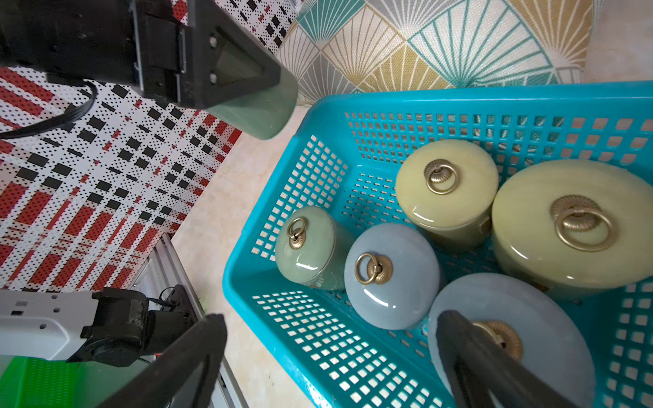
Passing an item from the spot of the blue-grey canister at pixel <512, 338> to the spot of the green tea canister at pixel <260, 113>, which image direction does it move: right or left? Left
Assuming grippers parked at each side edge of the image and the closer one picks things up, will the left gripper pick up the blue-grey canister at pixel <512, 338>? No
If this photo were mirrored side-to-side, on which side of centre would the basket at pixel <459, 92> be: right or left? Left
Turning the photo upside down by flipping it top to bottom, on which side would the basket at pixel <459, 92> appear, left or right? Right
